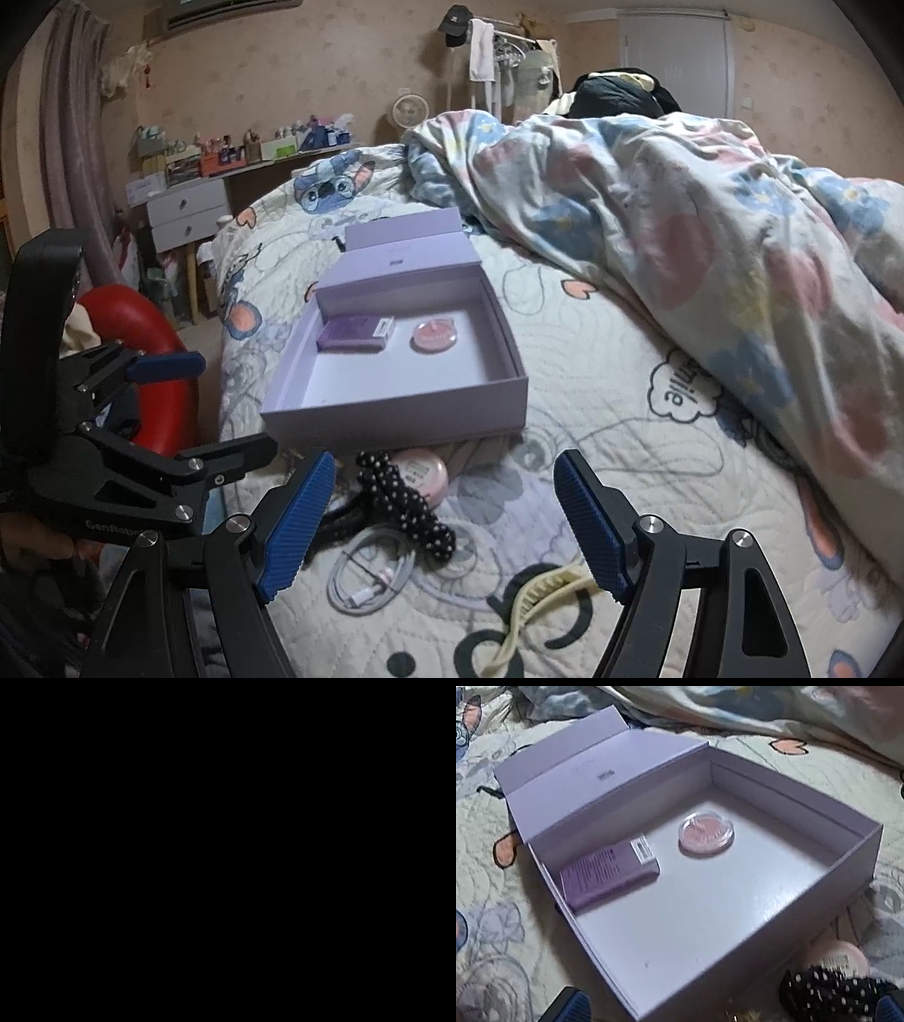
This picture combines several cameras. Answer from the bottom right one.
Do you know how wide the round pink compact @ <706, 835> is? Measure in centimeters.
Around 5.4 cm
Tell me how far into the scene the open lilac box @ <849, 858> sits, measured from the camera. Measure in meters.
Around 0.240 m
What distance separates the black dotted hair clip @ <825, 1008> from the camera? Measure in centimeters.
Around 20.2 cm
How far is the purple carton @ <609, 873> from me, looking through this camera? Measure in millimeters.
Around 314 mm
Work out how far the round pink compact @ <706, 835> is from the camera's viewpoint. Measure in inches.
Around 13.5 in
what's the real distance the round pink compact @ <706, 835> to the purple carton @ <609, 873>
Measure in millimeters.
Around 98 mm
